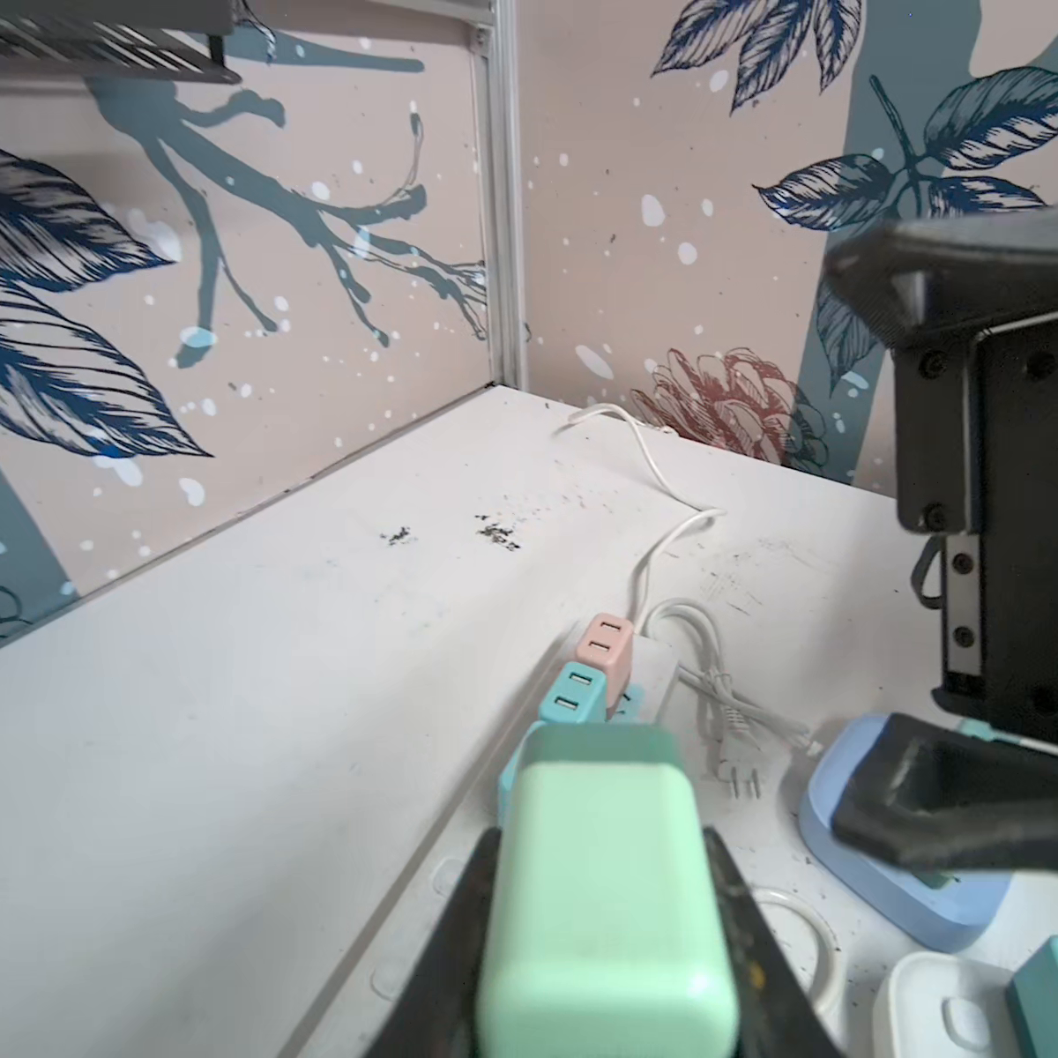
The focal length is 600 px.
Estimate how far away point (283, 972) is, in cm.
27.8
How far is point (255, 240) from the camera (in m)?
0.559
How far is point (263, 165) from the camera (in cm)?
54.7
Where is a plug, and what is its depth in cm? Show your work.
Location: (607, 897)
Edges: (493, 890), (713, 890)
Size in the image = 713 - 493 = 220 px
Real size ~ 2.5 cm
Distance = focal length * real size / size in the image = 600 * 2.5 / 220 = 6.8 cm
